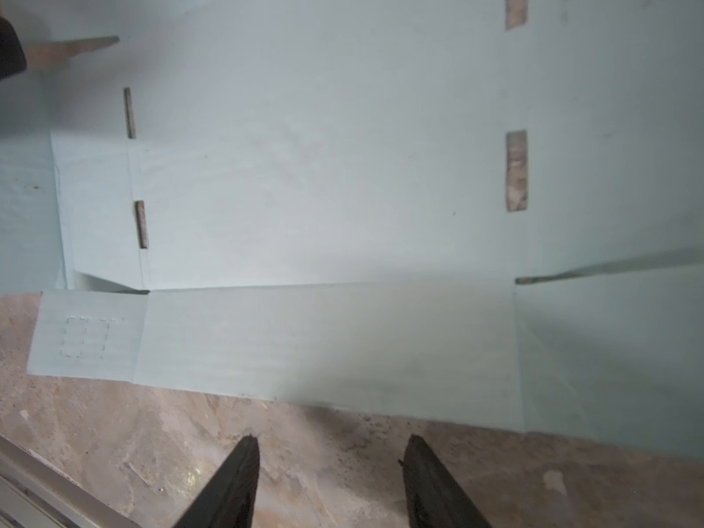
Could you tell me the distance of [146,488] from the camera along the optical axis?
139mm

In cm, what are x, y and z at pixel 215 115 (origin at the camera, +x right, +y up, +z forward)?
(-5.3, 5.3, 11.3)

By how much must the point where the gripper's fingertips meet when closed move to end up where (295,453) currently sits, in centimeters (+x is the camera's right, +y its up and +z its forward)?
(-1.3, -1.4, 2.3)

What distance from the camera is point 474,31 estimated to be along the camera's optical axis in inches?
3.56

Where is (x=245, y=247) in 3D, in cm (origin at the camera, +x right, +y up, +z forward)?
(-4.2, 0.6, 11.3)

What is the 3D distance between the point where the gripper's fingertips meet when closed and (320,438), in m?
0.02

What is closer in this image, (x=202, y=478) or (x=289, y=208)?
(x=289, y=208)

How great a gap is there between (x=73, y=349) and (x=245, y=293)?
0.272 ft

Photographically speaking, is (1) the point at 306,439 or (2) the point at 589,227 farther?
(1) the point at 306,439

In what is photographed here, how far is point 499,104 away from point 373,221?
1.79 inches

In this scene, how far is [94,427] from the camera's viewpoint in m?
0.15

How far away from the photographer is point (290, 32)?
0.10m

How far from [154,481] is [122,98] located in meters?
0.17

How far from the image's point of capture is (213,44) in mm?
112

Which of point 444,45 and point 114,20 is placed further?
point 114,20

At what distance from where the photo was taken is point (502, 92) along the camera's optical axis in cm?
8.9

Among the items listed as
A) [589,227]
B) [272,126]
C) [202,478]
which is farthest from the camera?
[202,478]

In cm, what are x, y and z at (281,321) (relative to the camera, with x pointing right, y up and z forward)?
(-2.7, -2.1, 10.8)

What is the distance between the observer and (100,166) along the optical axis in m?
0.13

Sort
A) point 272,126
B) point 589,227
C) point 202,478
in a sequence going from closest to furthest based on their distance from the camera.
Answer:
point 589,227 < point 272,126 < point 202,478

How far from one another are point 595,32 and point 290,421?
0.470 feet

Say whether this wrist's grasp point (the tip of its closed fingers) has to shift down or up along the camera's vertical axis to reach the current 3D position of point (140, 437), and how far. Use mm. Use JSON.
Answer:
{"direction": "down", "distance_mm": 26}

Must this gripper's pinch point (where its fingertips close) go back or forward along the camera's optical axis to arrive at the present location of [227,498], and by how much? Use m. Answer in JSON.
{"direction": "back", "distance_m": 0.028}

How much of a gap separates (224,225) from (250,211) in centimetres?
1.3

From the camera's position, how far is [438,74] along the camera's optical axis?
0.306 feet

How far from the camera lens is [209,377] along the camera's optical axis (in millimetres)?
112

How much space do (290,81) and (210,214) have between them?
0.06m
